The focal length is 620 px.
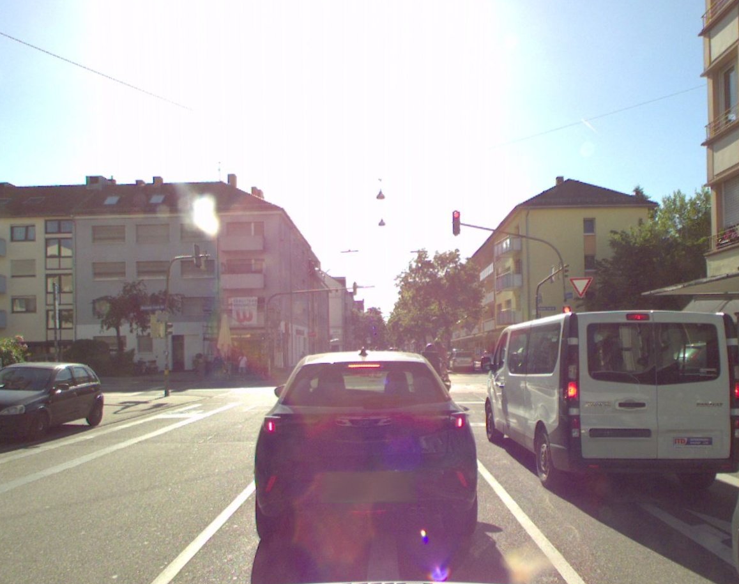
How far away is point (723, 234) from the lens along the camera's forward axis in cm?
1510

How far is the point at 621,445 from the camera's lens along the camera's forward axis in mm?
6064

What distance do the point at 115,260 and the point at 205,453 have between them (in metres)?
42.5

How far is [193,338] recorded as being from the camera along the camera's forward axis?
47.5 m

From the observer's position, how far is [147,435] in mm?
11943

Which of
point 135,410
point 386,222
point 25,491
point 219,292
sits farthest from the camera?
point 219,292

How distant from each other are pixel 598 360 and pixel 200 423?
32.1ft

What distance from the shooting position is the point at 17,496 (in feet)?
22.5

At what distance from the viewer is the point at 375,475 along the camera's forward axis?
4.41 metres

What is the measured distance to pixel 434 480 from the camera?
184 inches

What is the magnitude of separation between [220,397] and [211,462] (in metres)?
14.2

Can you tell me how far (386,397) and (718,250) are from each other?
44.2 feet

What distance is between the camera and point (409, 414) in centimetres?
459

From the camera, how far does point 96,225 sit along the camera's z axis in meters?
48.4

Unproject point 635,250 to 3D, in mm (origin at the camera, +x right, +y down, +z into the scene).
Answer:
(16951, -2485, 39665)

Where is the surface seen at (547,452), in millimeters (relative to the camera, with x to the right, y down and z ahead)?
(1968, 1757, 6678)

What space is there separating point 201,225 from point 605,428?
4536 centimetres

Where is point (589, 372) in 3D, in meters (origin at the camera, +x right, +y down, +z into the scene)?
(2.27, 0.83, 6.33)

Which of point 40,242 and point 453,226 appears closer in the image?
point 453,226

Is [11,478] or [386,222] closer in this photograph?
[11,478]

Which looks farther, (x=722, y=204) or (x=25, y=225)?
(x=25, y=225)

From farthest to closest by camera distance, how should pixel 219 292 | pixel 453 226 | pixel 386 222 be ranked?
pixel 219 292 → pixel 386 222 → pixel 453 226

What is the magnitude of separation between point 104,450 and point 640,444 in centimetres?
818
